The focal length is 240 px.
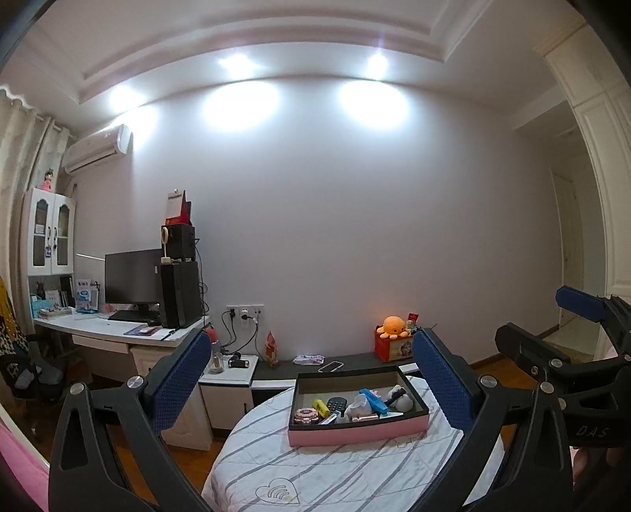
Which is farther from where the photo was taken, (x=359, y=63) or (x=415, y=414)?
(x=359, y=63)

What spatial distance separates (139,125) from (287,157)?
4.568ft

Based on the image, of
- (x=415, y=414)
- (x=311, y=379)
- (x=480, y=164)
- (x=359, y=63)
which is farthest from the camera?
(x=480, y=164)

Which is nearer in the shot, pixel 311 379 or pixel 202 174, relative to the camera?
pixel 311 379

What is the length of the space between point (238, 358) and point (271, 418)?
1014mm

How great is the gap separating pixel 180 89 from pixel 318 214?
1.597 m

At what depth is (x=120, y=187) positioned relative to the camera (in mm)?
1451

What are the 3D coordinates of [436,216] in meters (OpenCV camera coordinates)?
(0.944, -0.315, 1.616)

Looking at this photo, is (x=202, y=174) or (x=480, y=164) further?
(x=480, y=164)

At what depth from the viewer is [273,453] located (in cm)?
34.2

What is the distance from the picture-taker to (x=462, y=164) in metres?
1.646

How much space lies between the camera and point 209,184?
1.505 metres

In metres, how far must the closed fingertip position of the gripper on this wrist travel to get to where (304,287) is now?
1.418

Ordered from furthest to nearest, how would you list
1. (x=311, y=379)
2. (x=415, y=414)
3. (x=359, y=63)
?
1. (x=359, y=63)
2. (x=311, y=379)
3. (x=415, y=414)

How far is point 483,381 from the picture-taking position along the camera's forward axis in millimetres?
64

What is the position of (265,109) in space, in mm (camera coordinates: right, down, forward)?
(-327, -1111, 1536)

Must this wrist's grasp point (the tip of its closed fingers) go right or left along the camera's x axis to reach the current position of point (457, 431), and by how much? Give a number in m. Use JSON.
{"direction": "right", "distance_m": 0.295}

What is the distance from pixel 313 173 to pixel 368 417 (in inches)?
57.59

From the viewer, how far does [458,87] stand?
1.517 m

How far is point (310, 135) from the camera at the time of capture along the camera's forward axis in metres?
1.557

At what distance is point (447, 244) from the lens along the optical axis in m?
1.619

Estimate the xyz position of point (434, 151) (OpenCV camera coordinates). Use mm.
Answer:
(998, -867, 1626)

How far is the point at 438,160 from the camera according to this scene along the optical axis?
1.628 meters

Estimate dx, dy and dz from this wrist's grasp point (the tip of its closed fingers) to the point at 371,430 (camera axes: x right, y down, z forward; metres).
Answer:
(0.118, 0.290, 0.235)

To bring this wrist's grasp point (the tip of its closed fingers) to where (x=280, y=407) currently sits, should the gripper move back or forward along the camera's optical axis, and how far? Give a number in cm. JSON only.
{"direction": "forward", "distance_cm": 38.3}

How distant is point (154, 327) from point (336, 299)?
1.134m

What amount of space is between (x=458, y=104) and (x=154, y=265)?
113.72 inches
